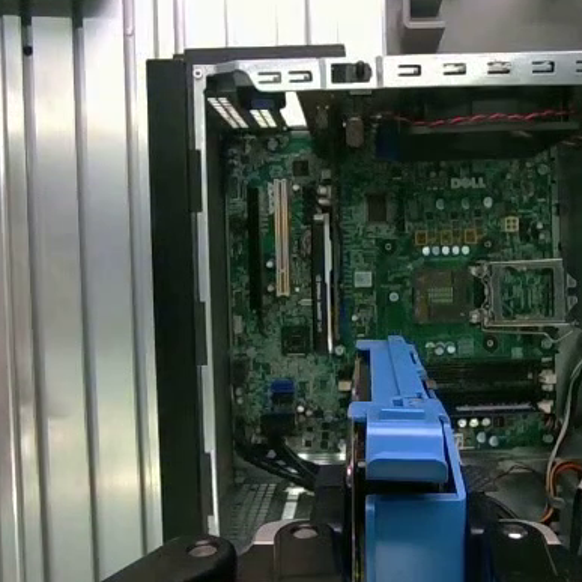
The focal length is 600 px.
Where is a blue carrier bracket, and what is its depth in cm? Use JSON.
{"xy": [415, 504], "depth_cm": 12.8}
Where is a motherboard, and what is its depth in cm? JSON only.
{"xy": [358, 242], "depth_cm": 44.9}
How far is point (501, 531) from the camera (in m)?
0.116
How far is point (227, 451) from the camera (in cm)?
39.5
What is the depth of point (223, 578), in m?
0.106
